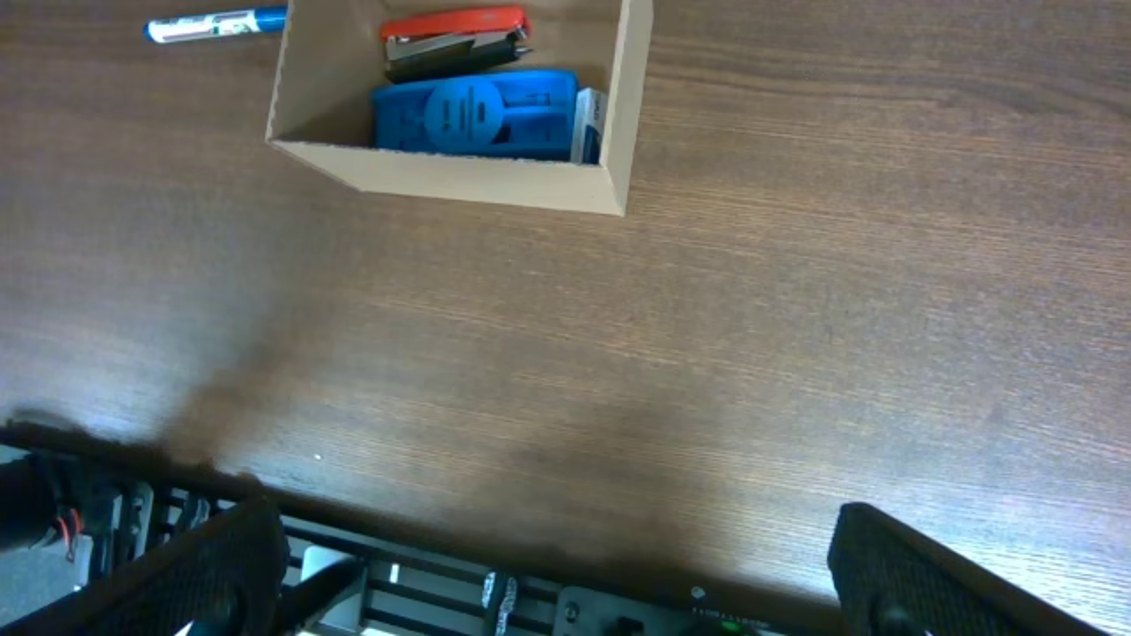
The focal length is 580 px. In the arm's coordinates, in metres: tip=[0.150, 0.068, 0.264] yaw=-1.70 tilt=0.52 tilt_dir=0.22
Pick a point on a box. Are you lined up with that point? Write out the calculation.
Box: at (591, 36)
Going straight down, the gripper lands at: (645, 394)
Error right in the picture ≈ -0.036 m
Error up in the picture ≈ 0.239 m
Picture right, in the arm's axes = (cos(yaw), sin(yaw)) = (cos(-1.70), sin(-1.70)) = (-0.129, -0.992)
Picture up, in the arm's axes = (-sin(yaw), cos(yaw)) = (0.992, -0.129)
Move = error right · picture right + error up · picture up = -0.036 · (-0.129, -0.992) + 0.239 · (0.992, -0.129) = (0.242, 0.005) m
New position = tip + move = (0.150, 0.068) + (0.242, 0.005) = (0.392, 0.073) m
Distance to move = √(0.242² + 0.005²) = 0.242 m
Lined up (within 0.02 m)? 0.242 ≥ 0.02, so no
